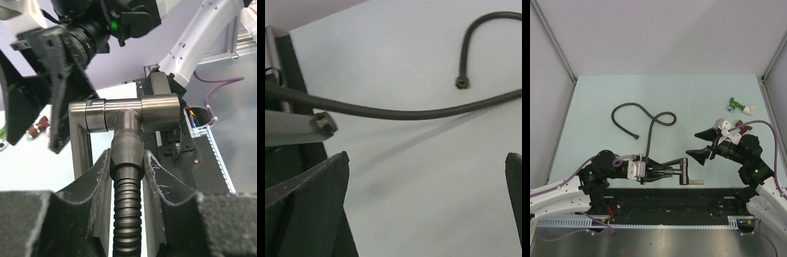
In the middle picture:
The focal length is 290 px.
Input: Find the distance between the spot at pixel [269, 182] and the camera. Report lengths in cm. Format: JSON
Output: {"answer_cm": 45.5}
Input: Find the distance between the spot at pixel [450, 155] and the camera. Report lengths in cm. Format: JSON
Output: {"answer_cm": 41.4}
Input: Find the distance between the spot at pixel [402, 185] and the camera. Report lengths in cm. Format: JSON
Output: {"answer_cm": 40.4}
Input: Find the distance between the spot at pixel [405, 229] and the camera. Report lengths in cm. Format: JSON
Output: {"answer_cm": 36.6}
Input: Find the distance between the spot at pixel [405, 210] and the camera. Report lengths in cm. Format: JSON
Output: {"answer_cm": 38.0}
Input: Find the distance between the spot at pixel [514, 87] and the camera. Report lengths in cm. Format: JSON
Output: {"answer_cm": 46.2}
